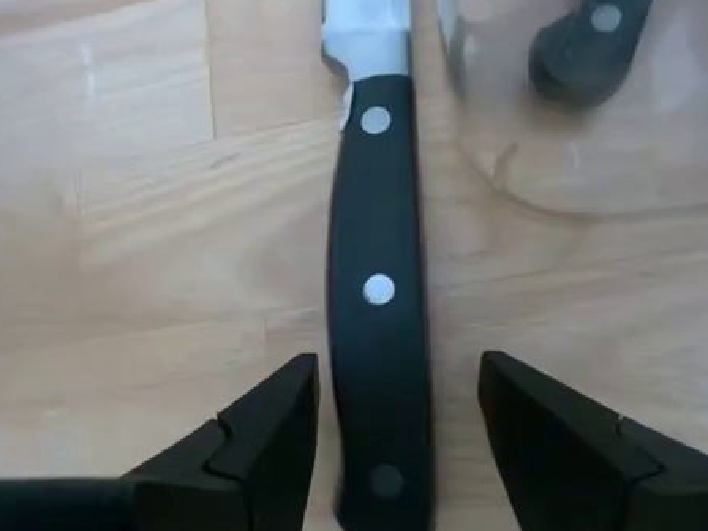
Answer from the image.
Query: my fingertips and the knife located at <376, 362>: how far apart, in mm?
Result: The knife located at <376, 362> sits 10 mm from the gripper's fingertips.
